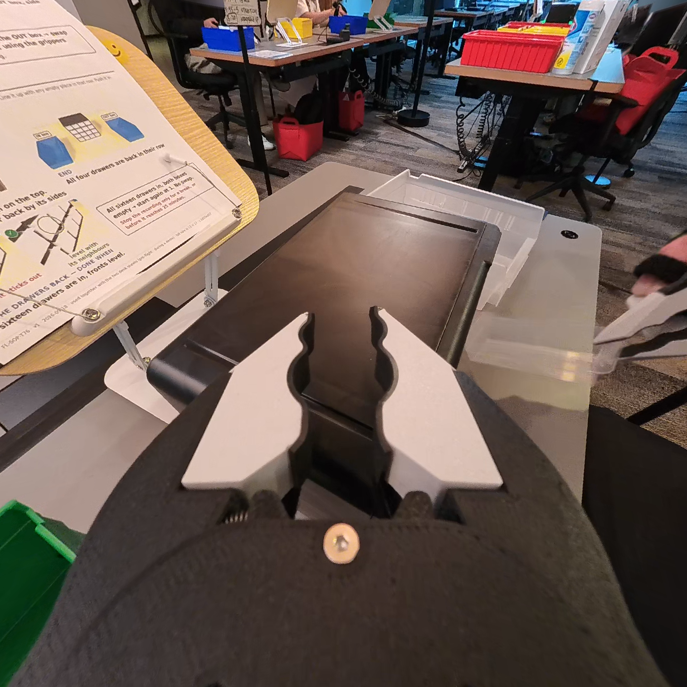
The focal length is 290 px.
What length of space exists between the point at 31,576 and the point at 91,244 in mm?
293

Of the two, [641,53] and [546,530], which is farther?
[641,53]

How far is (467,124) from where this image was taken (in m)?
3.342

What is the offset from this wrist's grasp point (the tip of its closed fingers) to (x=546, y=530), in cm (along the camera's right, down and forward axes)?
(3.8, 5.1, -9.7)

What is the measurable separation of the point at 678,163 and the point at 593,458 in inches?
158.70

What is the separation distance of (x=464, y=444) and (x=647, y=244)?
2.675 meters

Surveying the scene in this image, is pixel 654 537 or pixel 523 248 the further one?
pixel 523 248

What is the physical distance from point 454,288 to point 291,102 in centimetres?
378.6

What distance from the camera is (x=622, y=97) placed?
4.804ft

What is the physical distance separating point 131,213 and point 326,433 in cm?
30.6

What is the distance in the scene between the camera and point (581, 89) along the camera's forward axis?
4.077 feet

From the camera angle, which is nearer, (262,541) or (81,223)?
(262,541)

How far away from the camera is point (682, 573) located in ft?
0.916

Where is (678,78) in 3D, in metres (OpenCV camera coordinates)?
(1.697, -1.343, 1.459)

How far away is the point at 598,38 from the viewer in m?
1.203

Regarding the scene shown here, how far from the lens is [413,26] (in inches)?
121.61

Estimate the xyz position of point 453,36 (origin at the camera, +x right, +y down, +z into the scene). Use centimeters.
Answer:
(187.6, -522.2, 490.0)

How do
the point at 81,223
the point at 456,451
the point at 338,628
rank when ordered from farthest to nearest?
1. the point at 81,223
2. the point at 456,451
3. the point at 338,628

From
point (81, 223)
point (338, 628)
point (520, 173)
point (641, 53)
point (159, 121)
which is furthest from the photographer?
point (520, 173)

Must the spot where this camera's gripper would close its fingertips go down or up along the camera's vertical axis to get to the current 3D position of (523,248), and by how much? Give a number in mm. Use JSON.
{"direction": "up", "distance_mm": 161}

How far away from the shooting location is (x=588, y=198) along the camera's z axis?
221.4 centimetres

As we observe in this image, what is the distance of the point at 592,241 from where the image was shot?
63.0 centimetres

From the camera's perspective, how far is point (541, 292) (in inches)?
20.72

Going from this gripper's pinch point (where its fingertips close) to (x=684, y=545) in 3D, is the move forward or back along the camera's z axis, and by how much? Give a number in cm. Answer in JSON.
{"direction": "forward", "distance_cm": 14.2}

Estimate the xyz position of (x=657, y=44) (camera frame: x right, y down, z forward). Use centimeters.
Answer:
(187.6, -178.2, 172.0)

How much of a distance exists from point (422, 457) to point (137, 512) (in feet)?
0.198

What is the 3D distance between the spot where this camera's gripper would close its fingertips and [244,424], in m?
0.088
